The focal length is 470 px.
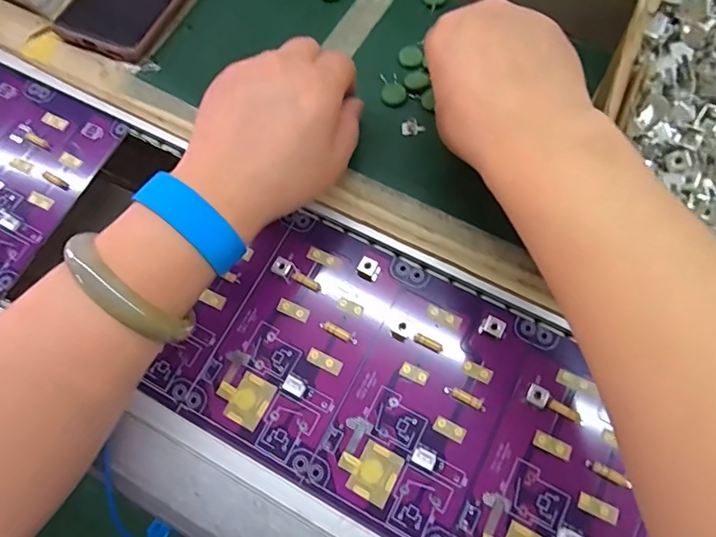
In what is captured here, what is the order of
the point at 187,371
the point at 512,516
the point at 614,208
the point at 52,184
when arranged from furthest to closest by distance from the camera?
the point at 52,184 → the point at 187,371 → the point at 512,516 → the point at 614,208

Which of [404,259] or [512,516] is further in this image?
[404,259]

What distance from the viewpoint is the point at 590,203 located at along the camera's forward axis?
170mm

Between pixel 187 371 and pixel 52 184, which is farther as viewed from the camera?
pixel 52 184

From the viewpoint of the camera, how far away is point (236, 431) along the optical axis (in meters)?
0.274

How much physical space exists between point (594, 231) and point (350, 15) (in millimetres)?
277

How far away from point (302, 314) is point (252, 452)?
84 mm

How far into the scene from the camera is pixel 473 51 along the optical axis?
0.713 ft

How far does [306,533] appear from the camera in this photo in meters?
0.245

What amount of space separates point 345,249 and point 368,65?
0.134 m

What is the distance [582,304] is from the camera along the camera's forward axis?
17.2 centimetres

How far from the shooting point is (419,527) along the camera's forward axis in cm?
25.1

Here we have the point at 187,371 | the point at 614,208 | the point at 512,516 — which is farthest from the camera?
the point at 187,371

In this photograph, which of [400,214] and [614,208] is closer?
[614,208]

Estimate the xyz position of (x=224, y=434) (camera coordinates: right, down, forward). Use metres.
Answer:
(-0.078, 0.096, 0.275)

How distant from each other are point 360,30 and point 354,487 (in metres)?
0.315

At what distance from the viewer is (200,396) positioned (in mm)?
281

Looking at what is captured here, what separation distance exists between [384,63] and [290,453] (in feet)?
0.871

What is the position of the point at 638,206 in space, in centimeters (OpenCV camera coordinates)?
(9.7, -2.2, 16.1)

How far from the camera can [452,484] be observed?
10.11 inches

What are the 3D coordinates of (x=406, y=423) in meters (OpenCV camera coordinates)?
(0.028, 0.089, 0.268)

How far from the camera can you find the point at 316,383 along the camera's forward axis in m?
0.278

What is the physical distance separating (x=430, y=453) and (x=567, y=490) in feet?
0.249
